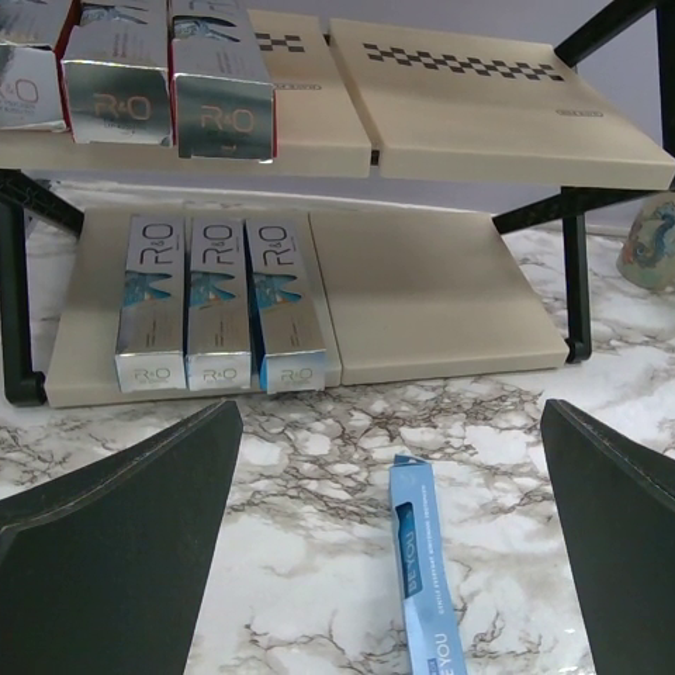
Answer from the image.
what sideways move puts the gripper in line with the light blue carton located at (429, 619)?
Right: 1.8 centimeters
